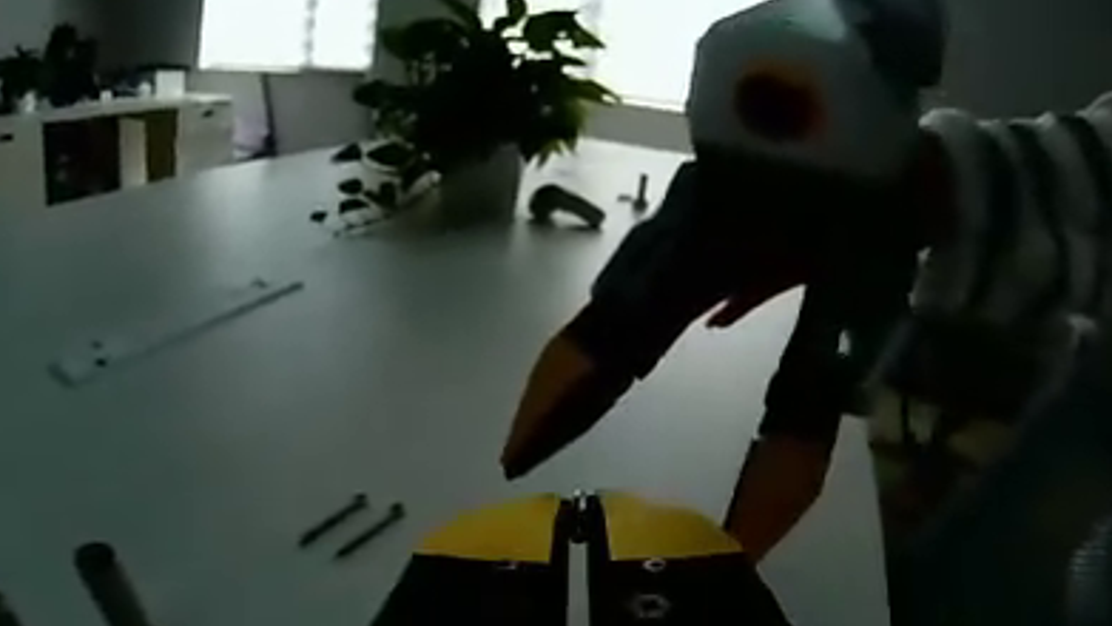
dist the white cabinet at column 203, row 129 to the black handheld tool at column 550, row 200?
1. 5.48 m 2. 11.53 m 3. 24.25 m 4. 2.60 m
4
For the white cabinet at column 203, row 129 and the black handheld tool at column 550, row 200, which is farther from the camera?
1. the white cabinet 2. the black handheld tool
1
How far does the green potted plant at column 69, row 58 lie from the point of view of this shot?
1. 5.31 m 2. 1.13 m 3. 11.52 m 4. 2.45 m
4
